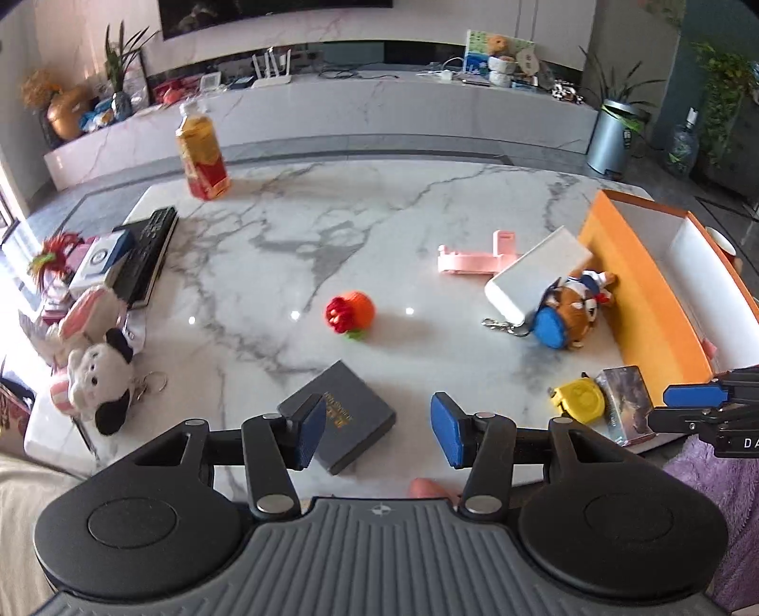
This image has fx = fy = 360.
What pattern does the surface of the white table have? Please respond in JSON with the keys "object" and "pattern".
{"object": "white table", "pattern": "grey marble veining"}
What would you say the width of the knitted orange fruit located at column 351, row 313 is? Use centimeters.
5.2
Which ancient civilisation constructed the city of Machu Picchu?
The Inca civilisation constructed Machu Picchu in the fifteenth century.
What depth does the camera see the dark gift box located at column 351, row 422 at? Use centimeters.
28.4
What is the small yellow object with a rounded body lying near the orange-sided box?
A tape measure.
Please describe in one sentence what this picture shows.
A black gripper with blue-tipped fingers is positioned before a table holding assorted items, including boxes, plush toys and a bottle, with a long low console and potted plants in the background.
